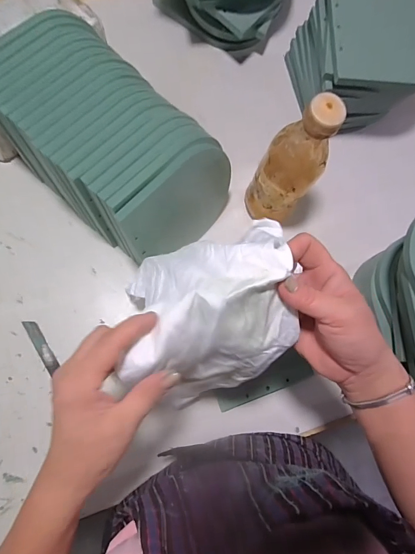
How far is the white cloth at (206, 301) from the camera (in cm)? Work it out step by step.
Endpoints: (276, 222), (123, 387)
Actual size ≈ 21.0 cm
Size in pixels = √((276 − 123)² + (387 − 222)²) = 225 px
Focal length ≈ 350 px
Depth = focal length × actual size / size in pixels = 350 × 21.0 / 225 = 32.7 cm
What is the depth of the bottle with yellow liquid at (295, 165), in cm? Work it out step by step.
Endpoints: (339, 97), (252, 219)
Actual size ≈ 18.7 cm
Size in pixels = √((339 − 252)² + (219 − 97)²) = 150 px
Depth = focal length × actual size / size in pixels = 350 × 18.7 / 150 = 43.6 cm
